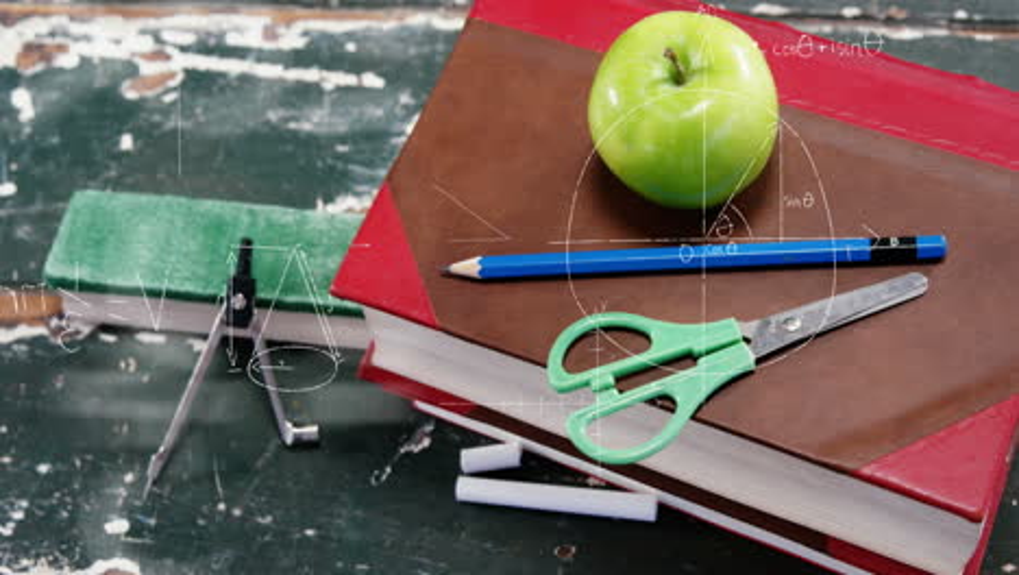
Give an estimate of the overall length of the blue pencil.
around 17.3 centimetres
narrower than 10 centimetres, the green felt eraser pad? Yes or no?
yes
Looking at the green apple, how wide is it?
around 6.7 centimetres
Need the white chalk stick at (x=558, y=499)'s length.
around 7.7 centimetres
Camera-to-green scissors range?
around 60.5 centimetres
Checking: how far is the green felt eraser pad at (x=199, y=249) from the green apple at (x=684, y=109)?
around 22.8 centimetres
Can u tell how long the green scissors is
around 13.0 centimetres
